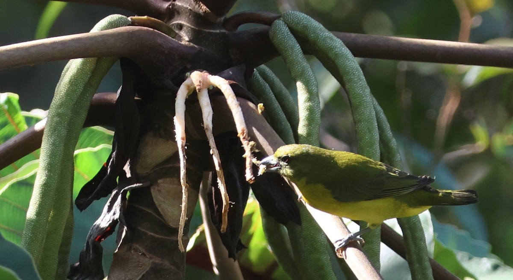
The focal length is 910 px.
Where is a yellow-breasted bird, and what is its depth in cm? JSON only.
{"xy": [358, 185], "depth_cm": 49.5}
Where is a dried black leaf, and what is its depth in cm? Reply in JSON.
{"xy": [119, 140], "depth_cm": 40.2}
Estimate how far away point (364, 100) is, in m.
0.401
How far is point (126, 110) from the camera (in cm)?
40.1
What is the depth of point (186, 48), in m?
0.412
